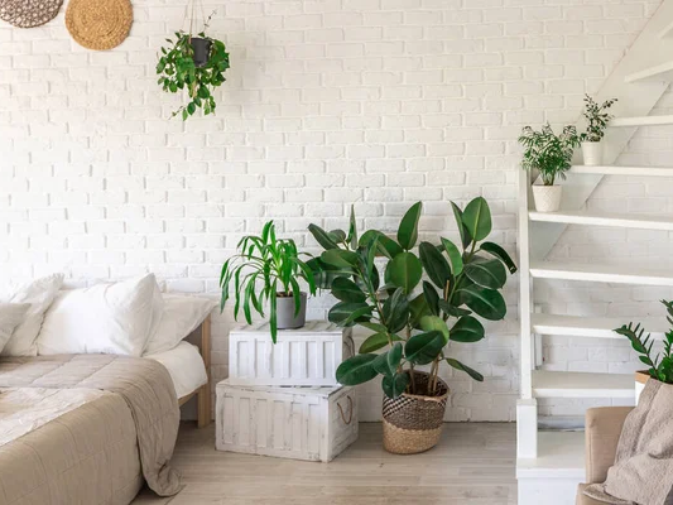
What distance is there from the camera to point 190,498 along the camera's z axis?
13.3 ft

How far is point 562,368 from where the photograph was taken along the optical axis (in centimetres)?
502

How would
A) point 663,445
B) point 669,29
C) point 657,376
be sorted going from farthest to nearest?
point 669,29
point 657,376
point 663,445

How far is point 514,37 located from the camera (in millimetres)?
4902

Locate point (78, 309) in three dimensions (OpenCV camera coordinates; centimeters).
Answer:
(-135, 30, 475)

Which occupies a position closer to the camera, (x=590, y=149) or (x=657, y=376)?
(x=657, y=376)

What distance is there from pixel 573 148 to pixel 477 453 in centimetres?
162

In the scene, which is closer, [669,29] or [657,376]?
[657,376]

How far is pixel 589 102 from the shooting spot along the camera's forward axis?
4841 mm

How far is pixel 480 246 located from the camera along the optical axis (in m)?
4.65

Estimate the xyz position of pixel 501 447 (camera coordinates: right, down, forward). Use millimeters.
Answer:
(849, 1001, 4656)

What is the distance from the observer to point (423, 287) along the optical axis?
459 cm

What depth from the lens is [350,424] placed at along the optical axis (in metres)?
4.74

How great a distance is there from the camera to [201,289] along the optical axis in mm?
5203

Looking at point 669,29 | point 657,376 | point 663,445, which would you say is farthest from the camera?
point 669,29

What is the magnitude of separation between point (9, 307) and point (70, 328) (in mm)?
317

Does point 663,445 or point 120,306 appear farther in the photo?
point 120,306

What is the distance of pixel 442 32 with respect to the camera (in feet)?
16.2

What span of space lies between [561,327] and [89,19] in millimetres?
3083

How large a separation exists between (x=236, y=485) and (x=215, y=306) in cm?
128

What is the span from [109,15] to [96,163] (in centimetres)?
83

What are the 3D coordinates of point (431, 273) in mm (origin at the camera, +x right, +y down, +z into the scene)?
(480, 106, 4599)

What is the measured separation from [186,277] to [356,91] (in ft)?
4.69
